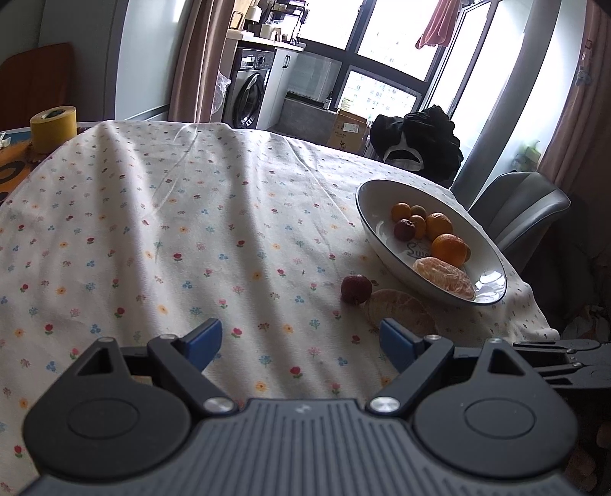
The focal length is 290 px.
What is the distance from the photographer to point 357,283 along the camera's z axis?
0.225 m

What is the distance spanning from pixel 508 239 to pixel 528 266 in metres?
0.458

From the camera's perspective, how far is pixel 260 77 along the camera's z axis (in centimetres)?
166.3

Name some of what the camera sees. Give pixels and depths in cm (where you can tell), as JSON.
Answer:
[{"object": "grey chair", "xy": [523, 214]}, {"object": "white bowl", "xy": [369, 214]}, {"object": "small red fruit", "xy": [356, 289], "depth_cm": 22.4}, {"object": "yellow tape roll", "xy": [54, 128]}]

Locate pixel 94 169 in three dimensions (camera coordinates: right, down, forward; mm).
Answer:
(-247, -101, 262)

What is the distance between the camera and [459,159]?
1124 millimetres

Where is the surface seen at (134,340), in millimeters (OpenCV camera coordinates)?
(-104, 54, 149)

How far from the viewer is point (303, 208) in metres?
0.321

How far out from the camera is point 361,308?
231 millimetres

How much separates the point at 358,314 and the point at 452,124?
1.276 metres

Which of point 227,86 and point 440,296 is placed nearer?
point 440,296

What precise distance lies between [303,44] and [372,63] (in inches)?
27.54

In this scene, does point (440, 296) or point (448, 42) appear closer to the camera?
point (440, 296)

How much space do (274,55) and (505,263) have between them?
2089 millimetres

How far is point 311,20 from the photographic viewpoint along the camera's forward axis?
208.5 cm

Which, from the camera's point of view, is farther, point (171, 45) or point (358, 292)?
point (171, 45)

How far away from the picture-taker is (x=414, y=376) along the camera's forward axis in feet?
0.227

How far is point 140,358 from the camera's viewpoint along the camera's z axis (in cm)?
8.1
